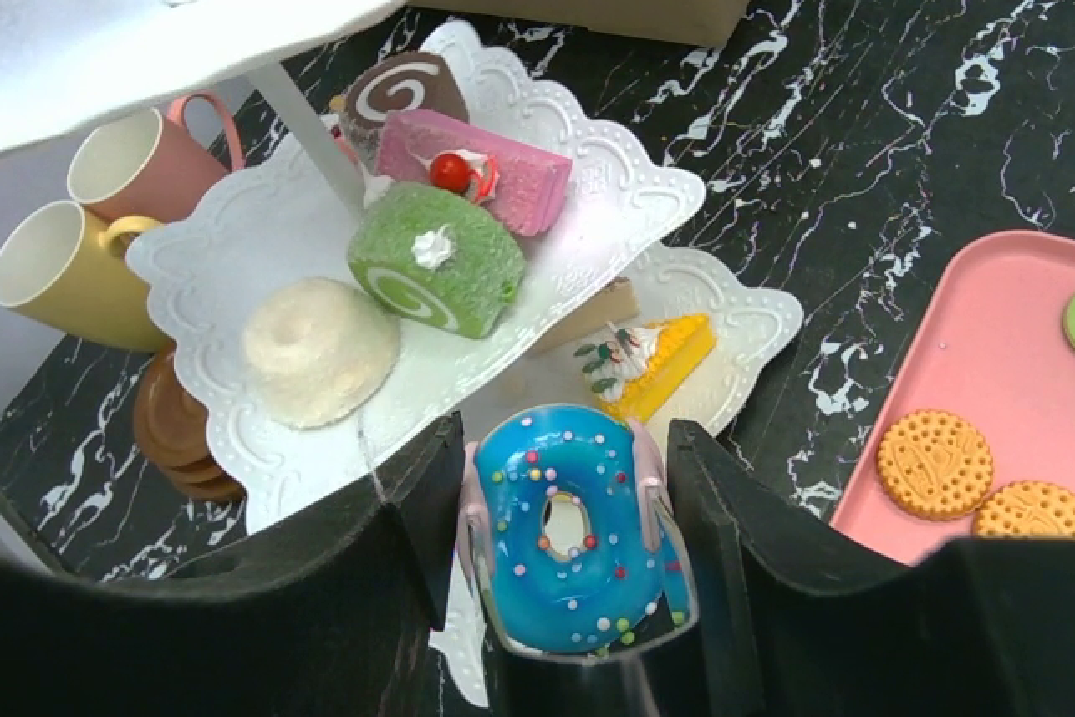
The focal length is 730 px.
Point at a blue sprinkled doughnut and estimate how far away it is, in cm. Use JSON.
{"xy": [574, 597], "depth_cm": 19.3}
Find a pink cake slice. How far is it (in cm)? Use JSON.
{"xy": [422, 134], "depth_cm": 27.3}
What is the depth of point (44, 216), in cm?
48.5
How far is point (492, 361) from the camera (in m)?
0.268
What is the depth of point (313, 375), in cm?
26.7
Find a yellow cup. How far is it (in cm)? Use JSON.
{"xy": [62, 279], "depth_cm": 45.1}
